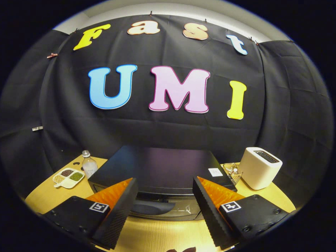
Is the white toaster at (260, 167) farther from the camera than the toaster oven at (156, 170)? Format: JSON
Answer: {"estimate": true}
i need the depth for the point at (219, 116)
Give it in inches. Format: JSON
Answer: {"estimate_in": 26.6}
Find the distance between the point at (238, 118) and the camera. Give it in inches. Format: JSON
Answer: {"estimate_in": 27.5}
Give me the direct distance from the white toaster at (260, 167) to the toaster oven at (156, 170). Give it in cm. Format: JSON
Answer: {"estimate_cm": 38.5}
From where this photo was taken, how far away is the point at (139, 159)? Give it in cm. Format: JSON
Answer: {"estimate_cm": 28.3}
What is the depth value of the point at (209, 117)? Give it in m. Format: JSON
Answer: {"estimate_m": 0.671}
